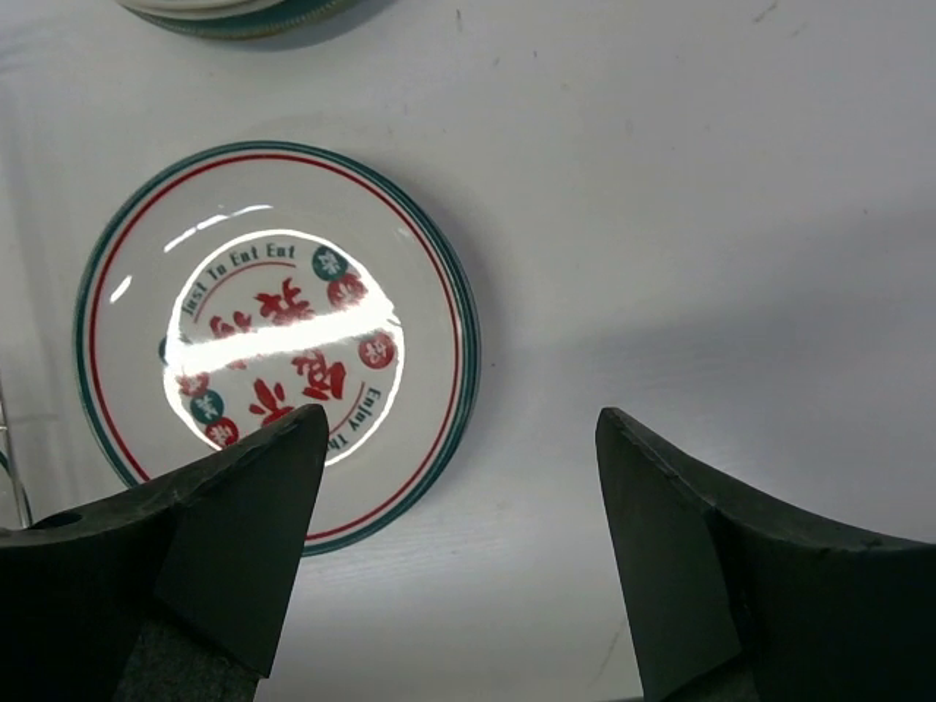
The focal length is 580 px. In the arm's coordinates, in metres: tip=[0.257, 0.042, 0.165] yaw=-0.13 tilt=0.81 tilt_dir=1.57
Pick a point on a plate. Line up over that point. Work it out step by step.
Plate: at (268, 278)
Spot straight below the gripper: (512, 365)
Error right in the image ≈ -0.127 m
Error up in the image ≈ 0.044 m
Image right, in the arm's axes = (cos(yaw), sin(yaw)) = (cos(-0.13), sin(-0.13)) = (0.992, -0.130)
Image up, in the arm's axes = (-sin(yaw), cos(yaw)) = (0.130, 0.992)
Move = error right × image right + error up × image up = -0.127 × (0.992, -0.130) + 0.044 × (0.130, 0.992) = (-0.120, 0.060) m
New position = tip + move = (0.257, 0.042) + (-0.120, 0.060) = (0.137, 0.102) m
Length of the move = √((-0.120)² + 0.060²) = 0.134 m
Lined up before moving (within 0.02 m)? 0.134 ≥ 0.02, so no
